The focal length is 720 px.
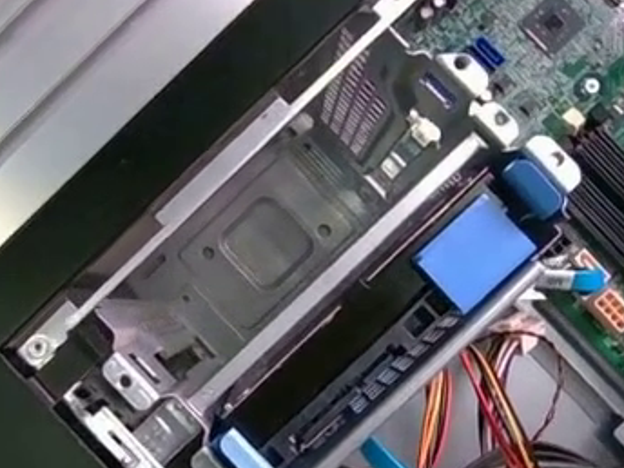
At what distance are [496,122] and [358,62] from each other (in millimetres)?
61

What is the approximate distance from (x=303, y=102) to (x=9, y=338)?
9.6 cm

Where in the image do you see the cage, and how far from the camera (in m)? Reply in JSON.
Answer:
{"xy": [256, 251], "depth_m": 0.347}

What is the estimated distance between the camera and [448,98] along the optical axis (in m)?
0.21

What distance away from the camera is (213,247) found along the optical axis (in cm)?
34.6

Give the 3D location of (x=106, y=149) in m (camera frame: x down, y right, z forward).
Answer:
(-0.021, -0.052, 0.178)

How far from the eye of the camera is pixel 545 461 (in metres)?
0.29

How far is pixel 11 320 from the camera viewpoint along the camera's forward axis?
17.3cm

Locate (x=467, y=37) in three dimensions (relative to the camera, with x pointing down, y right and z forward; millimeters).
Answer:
(-89, 70, 347)

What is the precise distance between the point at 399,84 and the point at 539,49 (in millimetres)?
150

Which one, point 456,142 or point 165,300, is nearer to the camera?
point 456,142

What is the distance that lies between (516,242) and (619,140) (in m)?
0.18

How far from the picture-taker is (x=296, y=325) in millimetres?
200

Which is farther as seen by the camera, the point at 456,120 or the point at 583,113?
the point at 583,113

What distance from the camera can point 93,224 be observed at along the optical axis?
177 mm

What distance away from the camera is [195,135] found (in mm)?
180

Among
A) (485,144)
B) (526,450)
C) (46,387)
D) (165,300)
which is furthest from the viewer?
(165,300)

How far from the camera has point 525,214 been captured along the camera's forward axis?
0.653 ft
